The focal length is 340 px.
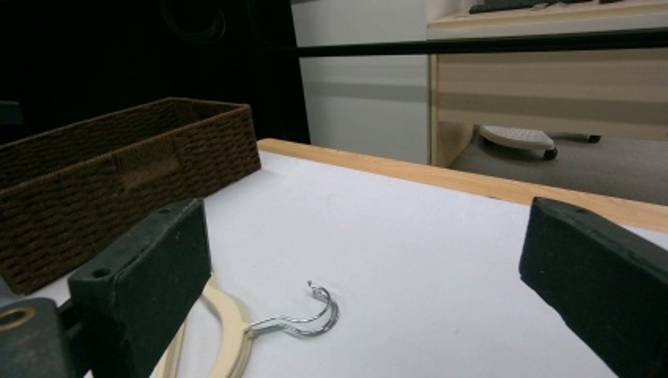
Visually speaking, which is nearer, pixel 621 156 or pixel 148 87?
pixel 148 87

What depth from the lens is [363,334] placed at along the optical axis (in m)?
0.295

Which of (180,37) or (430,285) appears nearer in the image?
(430,285)

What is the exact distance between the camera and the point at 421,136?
1615mm

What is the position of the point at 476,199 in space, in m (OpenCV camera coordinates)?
(0.190, 0.014, 0.453)

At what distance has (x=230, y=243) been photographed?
44.0 centimetres

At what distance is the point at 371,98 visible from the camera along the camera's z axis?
1.658 m

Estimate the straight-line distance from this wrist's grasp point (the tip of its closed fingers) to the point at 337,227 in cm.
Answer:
33.0

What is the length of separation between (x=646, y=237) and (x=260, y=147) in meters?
0.645

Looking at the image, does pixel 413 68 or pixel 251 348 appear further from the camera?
pixel 413 68

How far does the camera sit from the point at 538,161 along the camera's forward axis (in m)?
1.747

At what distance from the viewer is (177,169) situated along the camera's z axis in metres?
0.504

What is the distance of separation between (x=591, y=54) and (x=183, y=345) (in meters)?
1.422

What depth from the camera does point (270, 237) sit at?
0.440 meters

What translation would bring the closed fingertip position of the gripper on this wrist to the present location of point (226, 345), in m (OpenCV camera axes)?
(-0.103, 0.131, 0.186)

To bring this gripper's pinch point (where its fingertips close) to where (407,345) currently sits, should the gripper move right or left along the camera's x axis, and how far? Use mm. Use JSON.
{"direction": "right", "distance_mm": 52}

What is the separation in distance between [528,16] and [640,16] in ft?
0.917

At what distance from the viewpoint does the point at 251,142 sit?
1.960 feet

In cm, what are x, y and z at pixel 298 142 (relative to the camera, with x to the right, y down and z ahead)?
(-17.6, -23.4, 174.1)

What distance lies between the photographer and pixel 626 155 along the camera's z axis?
168.9 cm

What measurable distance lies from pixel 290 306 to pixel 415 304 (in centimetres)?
11.9

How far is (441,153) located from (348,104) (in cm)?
52.4

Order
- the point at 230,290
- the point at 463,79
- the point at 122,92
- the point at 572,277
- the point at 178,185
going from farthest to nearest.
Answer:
the point at 463,79, the point at 122,92, the point at 178,185, the point at 230,290, the point at 572,277

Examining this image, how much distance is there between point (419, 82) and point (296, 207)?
1.196m

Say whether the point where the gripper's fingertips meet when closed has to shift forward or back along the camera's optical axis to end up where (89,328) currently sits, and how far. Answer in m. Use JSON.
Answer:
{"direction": "back", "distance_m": 0.051}

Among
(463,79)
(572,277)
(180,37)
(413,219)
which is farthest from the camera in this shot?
(463,79)

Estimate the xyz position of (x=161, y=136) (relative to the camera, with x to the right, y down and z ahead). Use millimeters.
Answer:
(-240, -73, 476)
